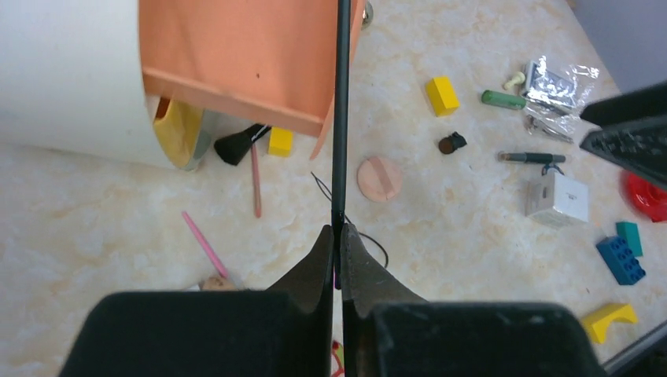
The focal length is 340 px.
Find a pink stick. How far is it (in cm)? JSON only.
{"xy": [202, 241], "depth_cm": 36.3}
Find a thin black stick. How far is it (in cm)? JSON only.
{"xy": [339, 169], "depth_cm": 14.0}
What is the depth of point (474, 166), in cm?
48.3
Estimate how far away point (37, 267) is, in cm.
32.1
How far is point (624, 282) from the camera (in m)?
0.476
